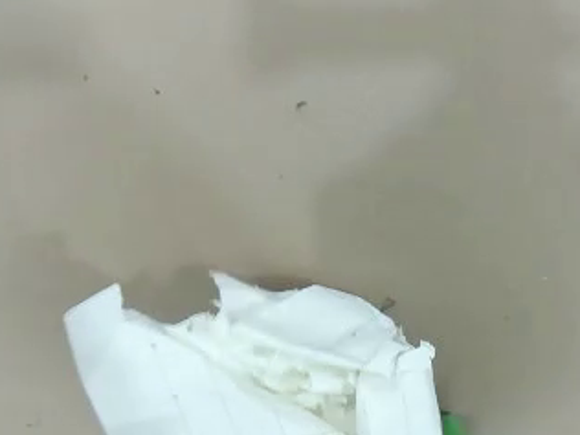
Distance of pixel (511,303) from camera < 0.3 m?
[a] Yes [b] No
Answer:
[a]
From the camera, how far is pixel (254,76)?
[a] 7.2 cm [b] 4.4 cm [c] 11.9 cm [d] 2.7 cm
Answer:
[c]
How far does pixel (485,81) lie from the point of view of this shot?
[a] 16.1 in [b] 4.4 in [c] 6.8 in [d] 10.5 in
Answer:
[b]
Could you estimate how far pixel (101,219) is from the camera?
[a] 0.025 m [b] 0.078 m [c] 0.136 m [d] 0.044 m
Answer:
[c]
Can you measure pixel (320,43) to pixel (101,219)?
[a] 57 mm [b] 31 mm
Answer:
[a]
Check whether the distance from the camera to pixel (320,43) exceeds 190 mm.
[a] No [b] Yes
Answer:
[a]
